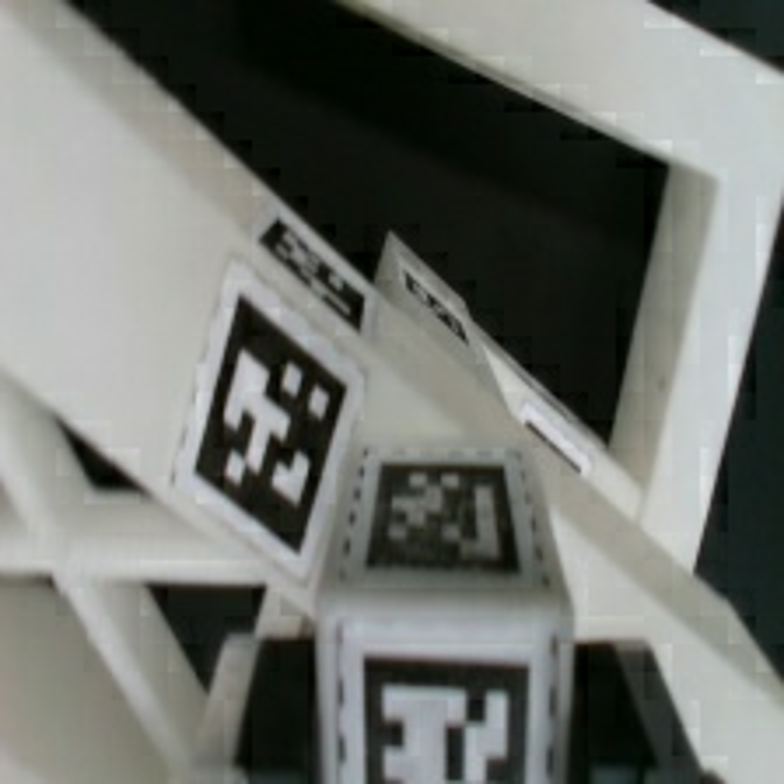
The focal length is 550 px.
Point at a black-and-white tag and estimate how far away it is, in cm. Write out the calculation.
Position in the image: (274, 411)
Endpoints: (196, 400), (344, 441)
Size in pixels = √((344 - 196)² + (441 - 400)²) = 154 px
Physical size ≈ 2.8 cm
Depth = focal length × physical size / size in pixels = 550 × 2.8 / 154 = 10.0 cm
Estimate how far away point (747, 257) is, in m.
0.16
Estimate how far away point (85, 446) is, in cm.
19.5
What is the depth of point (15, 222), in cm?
9.8
